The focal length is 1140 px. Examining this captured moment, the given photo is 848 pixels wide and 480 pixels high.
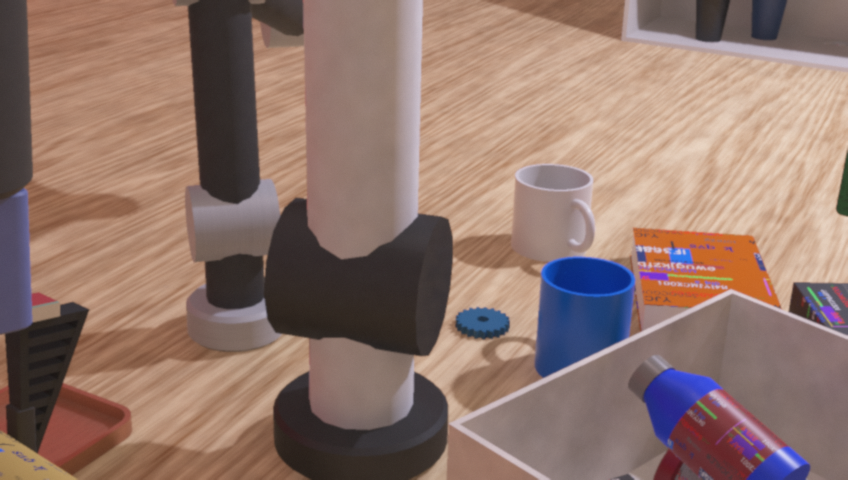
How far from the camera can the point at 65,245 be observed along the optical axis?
1.221 meters

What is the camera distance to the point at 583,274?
1.014 m

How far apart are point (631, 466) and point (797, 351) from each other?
15.0 centimetres

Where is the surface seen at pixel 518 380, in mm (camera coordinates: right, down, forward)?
(82, 121, 986)

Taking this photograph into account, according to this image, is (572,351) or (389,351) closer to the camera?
(389,351)

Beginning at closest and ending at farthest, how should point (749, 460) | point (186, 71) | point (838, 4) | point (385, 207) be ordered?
point (749, 460) → point (385, 207) → point (186, 71) → point (838, 4)

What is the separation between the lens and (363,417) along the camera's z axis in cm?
84.0

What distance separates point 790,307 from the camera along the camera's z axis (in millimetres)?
1089

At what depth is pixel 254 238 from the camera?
38.91 inches

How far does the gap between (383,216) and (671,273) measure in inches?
17.11

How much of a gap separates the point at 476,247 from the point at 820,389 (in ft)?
1.570

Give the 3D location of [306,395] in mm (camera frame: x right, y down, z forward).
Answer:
(-91, 121, 887)

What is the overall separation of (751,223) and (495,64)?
0.746 metres

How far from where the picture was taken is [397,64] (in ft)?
2.433

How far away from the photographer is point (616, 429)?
82.6cm

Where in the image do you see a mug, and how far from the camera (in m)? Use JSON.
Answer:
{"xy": [581, 315], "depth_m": 0.946}

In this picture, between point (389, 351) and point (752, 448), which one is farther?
point (389, 351)

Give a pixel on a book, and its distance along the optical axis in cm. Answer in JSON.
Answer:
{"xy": [693, 271], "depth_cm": 112.3}

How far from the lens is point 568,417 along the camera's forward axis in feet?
2.553
